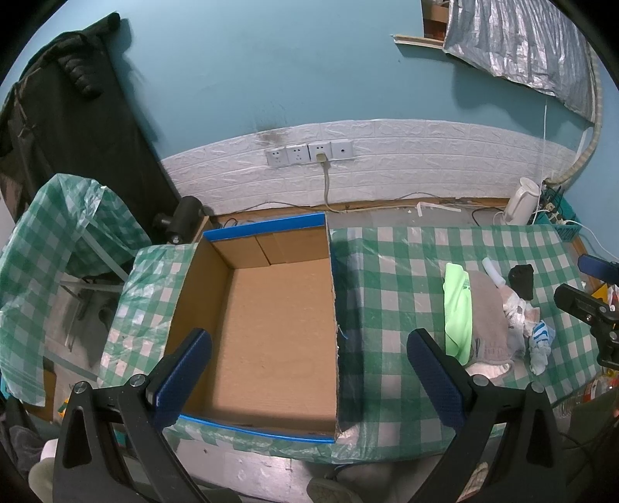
Q1. In this picture, how far from the camera is the spot at pixel (443, 416)?
A: 17.4 cm B: 12.4 cm C: 8.8 cm D: 6.2 cm
A1. D

Q2. How far is the spot at pixel (152, 197) from me, looking through this camera?
A: 156.1 cm B: 288.7 cm C: 84.4 cm
A2. C

Q3. Give an estimate of the distance between the cardboard box located at (271, 329) and the spot at pixel (152, 197).
A: 86.3 cm B: 24.1 cm C: 163.6 cm D: 45.6 cm
A3. A

Q4. Is it the case that the cardboard box located at (271, 329) lies farther from the camera than the spot at pixel (135, 100)?
A: No B: Yes
A4. A

Q5. which is deeper the spot at pixel (365, 317) or the spot at pixel (259, 137)
A: the spot at pixel (259, 137) B: the spot at pixel (365, 317)
A5. A

Q6. What's the depth to the spot at pixel (481, 294)?
A: 31.0 cm B: 19.6 cm C: 48.9 cm D: 12.4 cm
A6. A

